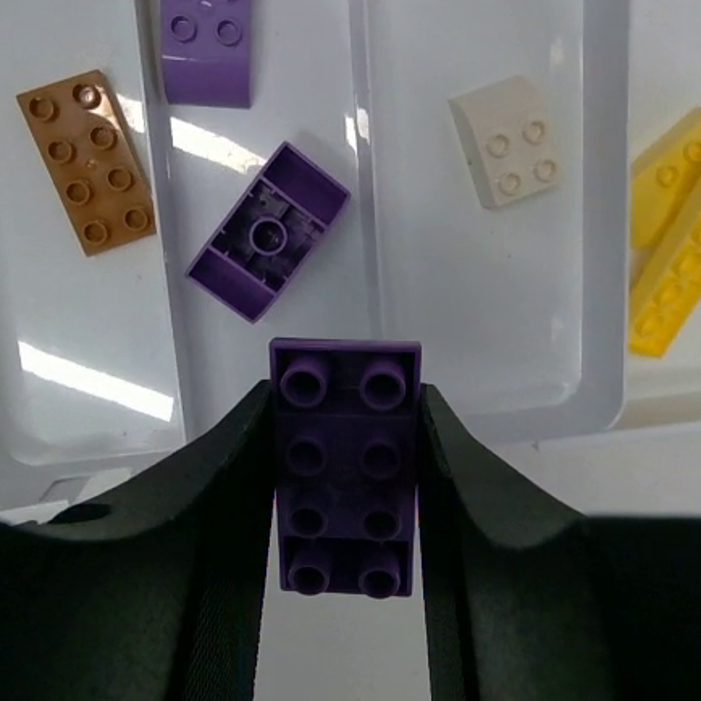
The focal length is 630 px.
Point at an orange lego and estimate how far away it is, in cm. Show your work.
Pixel: (76, 123)
Endpoints: (59, 83), (127, 241)
Size in the image = √((127 − 59)² + (241 − 83)²) = 172 px
True size ≈ 6.2 cm
Distance from the camera = focal length × true size / size in the image = 630 × 6.2 / 172 = 22.7 cm
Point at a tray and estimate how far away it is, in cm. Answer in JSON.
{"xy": [55, 341], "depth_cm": 25.6}
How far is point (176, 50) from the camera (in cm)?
22.5
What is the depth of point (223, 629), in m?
0.090
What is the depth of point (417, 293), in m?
0.277
